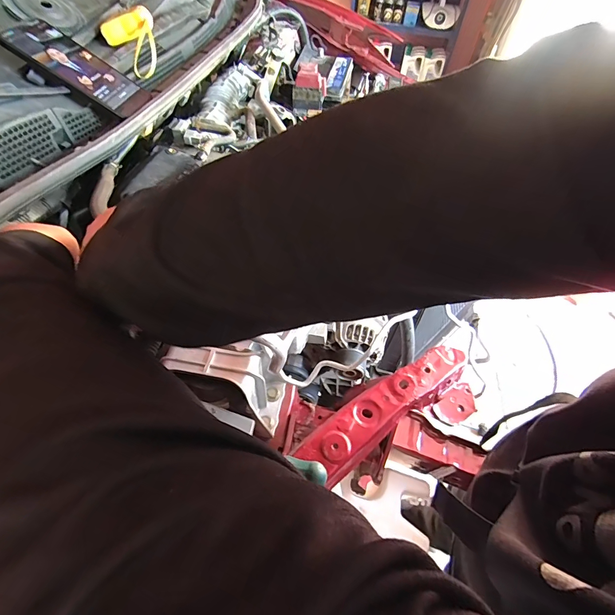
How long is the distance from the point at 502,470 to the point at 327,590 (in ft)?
1.08

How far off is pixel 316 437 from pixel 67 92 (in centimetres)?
53.3

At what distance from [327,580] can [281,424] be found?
17.80 inches

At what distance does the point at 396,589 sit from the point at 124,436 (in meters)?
0.11

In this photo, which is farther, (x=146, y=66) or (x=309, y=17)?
(x=309, y=17)

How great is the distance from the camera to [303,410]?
0.61 meters

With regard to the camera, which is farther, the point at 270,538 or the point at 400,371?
the point at 400,371

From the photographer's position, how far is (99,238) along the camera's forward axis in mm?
220

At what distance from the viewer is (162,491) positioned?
0.427 ft

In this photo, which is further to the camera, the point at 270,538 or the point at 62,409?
the point at 62,409

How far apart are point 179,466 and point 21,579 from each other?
0.163ft

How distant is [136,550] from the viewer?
0.372ft

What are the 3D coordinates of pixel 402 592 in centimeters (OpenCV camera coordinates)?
(2.7, 8.0, 10.5)

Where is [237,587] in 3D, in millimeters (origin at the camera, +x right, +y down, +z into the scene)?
(-18, 74, 99)

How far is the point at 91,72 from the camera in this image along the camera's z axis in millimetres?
452

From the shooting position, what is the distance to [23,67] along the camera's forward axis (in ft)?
1.43

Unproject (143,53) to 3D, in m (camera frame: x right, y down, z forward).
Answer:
(-0.256, -0.398, 0.525)

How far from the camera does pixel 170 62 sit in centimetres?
58.8

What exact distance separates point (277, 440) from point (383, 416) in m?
0.19

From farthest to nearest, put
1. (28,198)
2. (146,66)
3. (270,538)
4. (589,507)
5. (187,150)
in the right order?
(187,150), (146,66), (28,198), (589,507), (270,538)

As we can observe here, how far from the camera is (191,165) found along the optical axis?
1.689 ft

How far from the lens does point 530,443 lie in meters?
0.31

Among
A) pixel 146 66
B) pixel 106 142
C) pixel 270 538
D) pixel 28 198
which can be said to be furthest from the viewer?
pixel 146 66
